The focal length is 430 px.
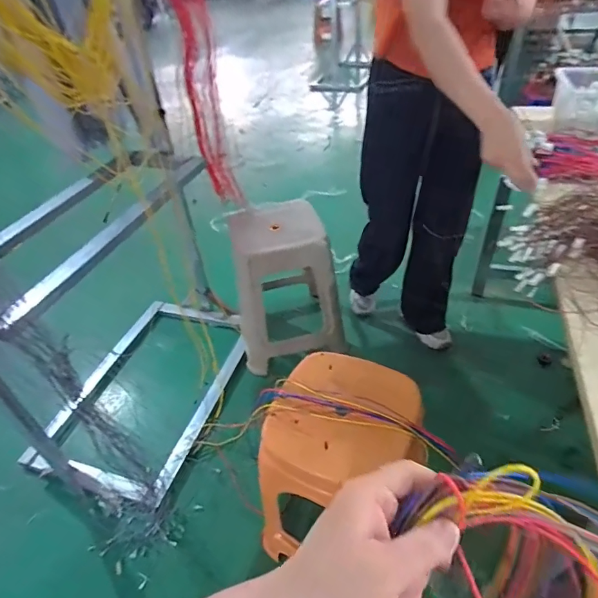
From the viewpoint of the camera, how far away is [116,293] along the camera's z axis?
1.113m

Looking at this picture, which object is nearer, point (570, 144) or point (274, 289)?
point (570, 144)

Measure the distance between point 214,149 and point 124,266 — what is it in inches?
19.54

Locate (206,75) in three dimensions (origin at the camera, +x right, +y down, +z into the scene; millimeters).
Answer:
(-258, -624, 1185)

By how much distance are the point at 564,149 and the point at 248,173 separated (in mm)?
1612

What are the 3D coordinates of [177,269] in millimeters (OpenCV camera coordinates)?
(-392, -95, 1373)

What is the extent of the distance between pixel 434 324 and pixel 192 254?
86.5 cm

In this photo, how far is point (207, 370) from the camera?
1248 millimetres

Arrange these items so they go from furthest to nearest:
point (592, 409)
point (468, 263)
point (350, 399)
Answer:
point (468, 263) → point (350, 399) → point (592, 409)

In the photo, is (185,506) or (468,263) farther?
(468,263)

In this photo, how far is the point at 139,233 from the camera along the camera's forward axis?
103.6 centimetres

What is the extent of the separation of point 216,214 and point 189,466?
1254 mm

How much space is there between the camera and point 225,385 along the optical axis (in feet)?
4.637

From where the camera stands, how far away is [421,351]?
1.530m

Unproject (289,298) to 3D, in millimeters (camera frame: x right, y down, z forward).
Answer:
(-37, -4, 1569)

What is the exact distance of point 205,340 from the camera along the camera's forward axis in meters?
1.232

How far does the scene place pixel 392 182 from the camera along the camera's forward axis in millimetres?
1290

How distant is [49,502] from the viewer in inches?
57.65

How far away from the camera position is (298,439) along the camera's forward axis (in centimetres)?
79.8

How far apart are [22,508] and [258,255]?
1.259 m

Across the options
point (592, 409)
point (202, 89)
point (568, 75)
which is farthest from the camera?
point (202, 89)

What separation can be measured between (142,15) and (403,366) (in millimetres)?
1328
